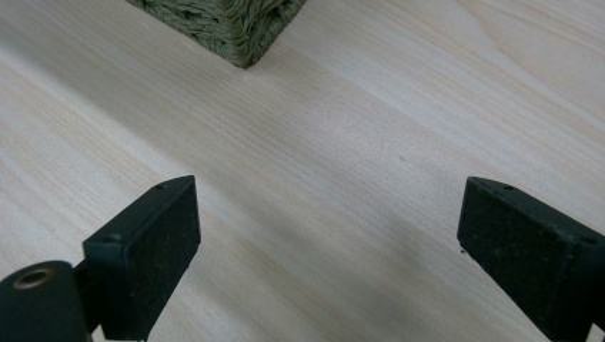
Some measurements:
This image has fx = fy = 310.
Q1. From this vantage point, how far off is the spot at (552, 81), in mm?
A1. 131 mm

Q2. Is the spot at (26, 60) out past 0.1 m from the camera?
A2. yes

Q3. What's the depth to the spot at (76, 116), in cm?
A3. 13.3 cm

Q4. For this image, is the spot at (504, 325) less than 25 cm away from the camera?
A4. yes

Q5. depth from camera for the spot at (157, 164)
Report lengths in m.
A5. 0.126 m

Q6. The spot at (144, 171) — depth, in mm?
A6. 125 mm

